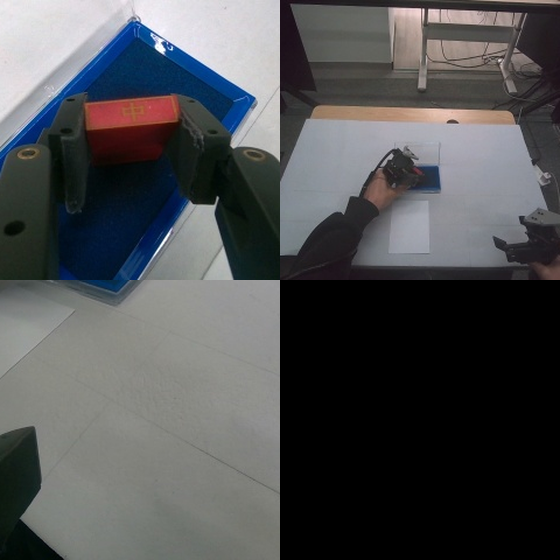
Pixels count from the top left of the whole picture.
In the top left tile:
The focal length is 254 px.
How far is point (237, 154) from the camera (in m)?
0.073
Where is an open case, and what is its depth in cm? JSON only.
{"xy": [207, 88], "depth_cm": 13.7}
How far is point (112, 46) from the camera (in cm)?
14.0
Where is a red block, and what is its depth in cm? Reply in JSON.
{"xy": [128, 127], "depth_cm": 8.1}
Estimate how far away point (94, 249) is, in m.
0.107
